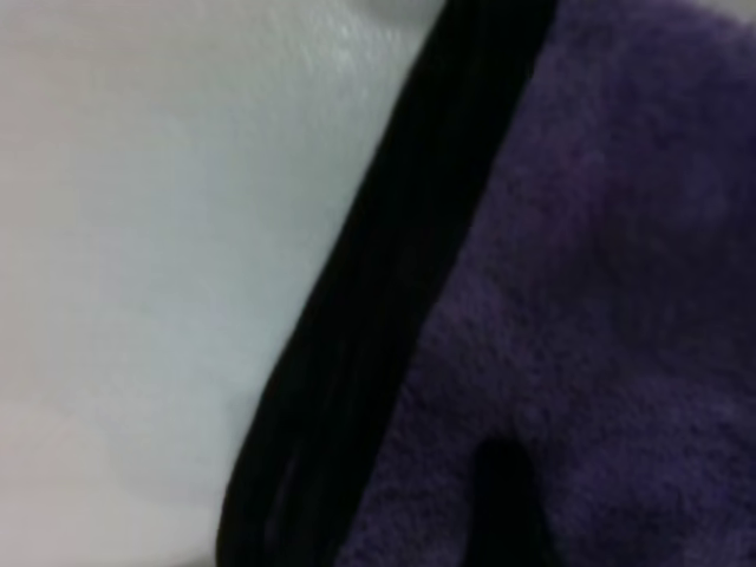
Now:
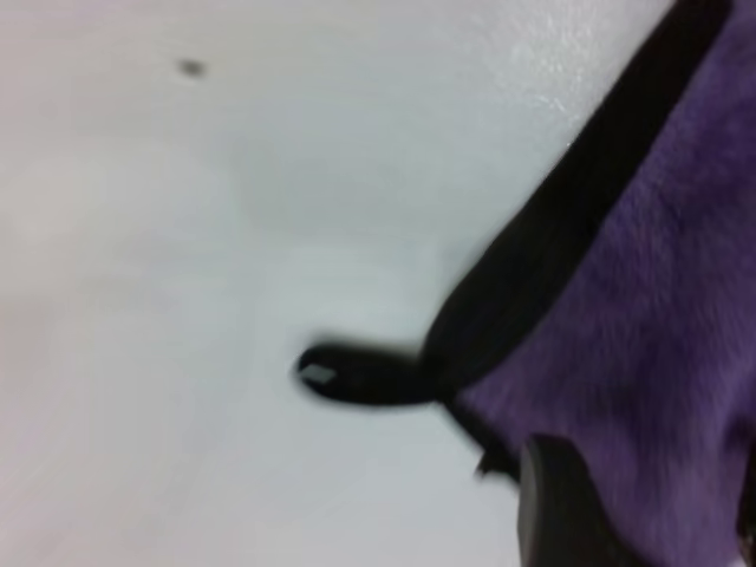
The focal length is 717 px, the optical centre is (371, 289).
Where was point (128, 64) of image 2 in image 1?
out of view
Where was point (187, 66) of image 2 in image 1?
out of view
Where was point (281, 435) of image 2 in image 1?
out of view
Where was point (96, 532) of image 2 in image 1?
out of view
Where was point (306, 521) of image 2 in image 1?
out of view
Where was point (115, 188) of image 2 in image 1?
out of view
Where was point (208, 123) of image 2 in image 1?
out of view
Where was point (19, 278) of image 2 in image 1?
out of view
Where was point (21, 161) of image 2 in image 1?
out of view
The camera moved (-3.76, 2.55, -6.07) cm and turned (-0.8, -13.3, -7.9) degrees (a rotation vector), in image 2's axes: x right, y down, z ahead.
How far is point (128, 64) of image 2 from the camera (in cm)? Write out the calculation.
Match in image 1: out of view, so can't triangulate
Depth by eye ≈ 19.5 cm
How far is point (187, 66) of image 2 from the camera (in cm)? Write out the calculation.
Match in image 1: out of view, so can't triangulate
Depth by eye ≈ 19.1 cm
